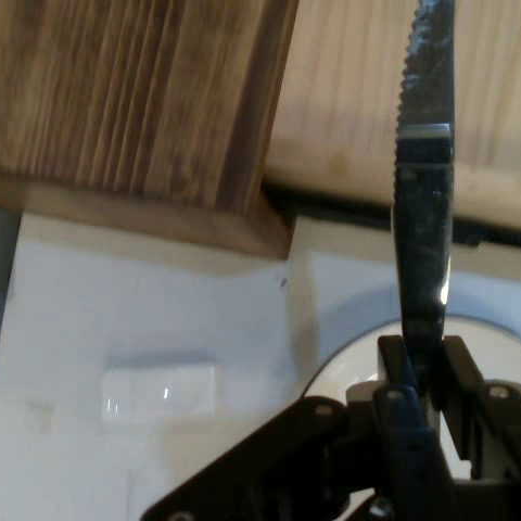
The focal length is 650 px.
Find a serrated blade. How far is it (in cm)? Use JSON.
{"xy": [422, 212], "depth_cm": 15.6}
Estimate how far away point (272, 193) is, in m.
0.34
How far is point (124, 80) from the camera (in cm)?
30.5
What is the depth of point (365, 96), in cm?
40.4
